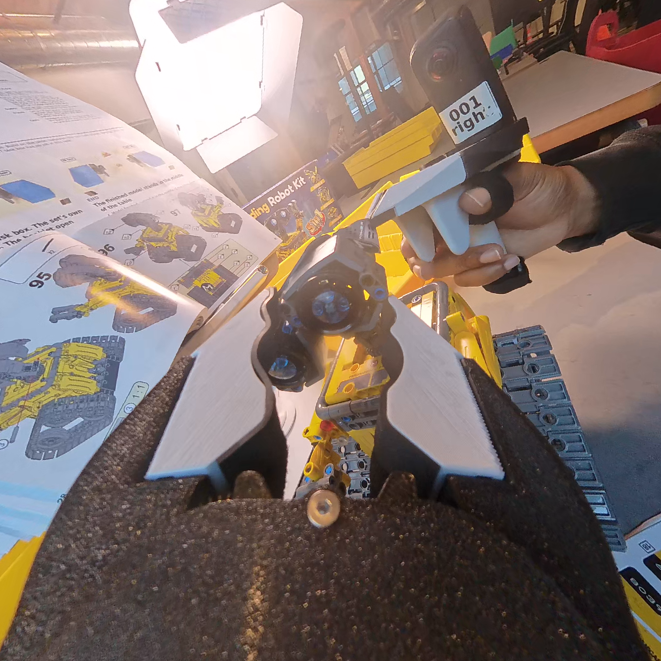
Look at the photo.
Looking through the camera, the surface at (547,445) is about 68 millimeters away.
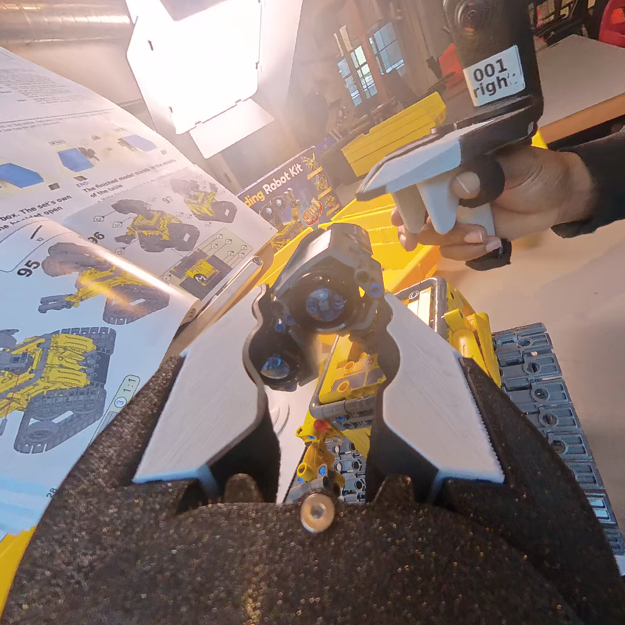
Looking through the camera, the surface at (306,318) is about 125 millimeters away.
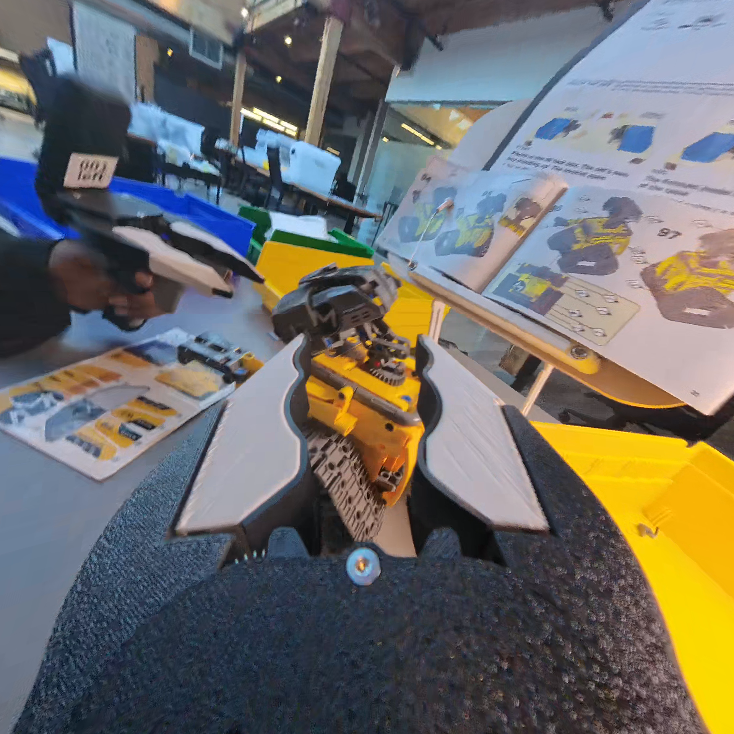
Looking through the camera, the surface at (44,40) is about 4178 millimeters away.
